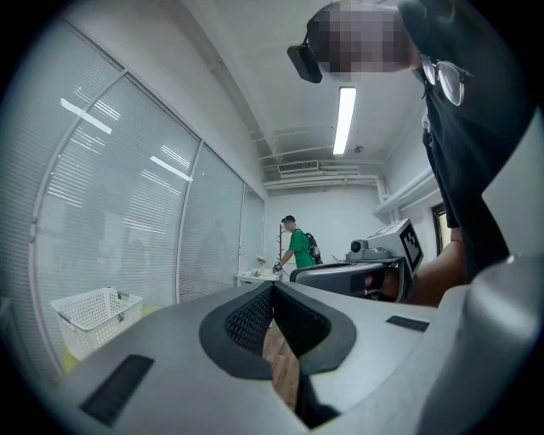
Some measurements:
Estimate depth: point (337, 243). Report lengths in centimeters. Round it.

258 centimeters from the camera.

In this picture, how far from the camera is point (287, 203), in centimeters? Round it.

It's roughly 313 centimeters from the lens.

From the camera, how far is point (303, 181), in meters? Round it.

2.90 meters.

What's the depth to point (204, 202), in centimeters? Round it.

136 centimeters or so.

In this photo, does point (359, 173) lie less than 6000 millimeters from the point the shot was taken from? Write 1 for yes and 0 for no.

1

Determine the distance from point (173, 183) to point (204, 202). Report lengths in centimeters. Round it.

My estimate is 41 centimeters.

